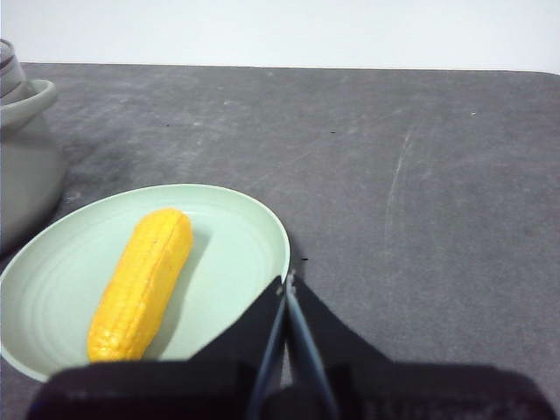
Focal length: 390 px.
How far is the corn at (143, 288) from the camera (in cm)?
24.9
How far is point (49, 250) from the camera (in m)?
0.307
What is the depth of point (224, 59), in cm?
77.6
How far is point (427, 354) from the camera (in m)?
0.244
